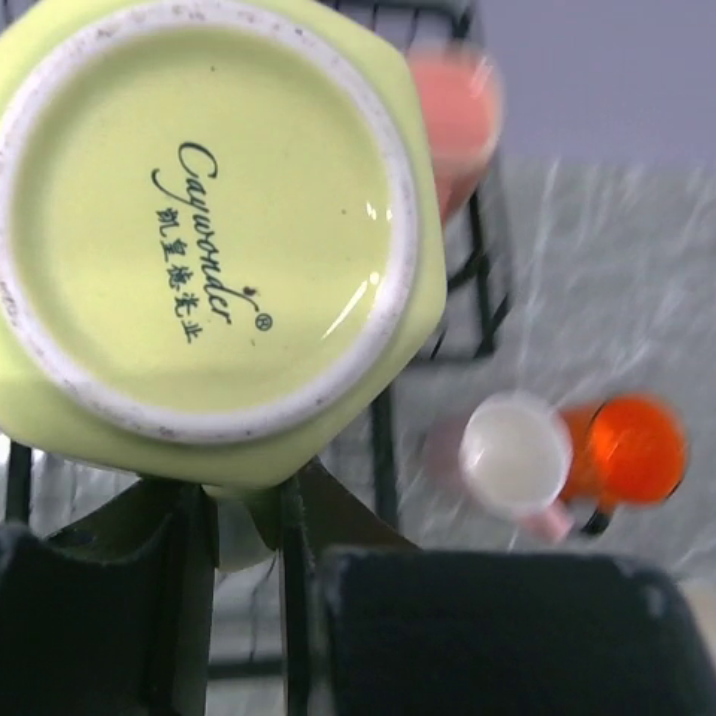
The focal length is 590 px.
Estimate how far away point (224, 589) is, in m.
0.477
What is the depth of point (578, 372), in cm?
55.5
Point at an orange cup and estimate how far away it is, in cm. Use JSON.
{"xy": [628, 439], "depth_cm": 48.5}
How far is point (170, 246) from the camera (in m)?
0.076
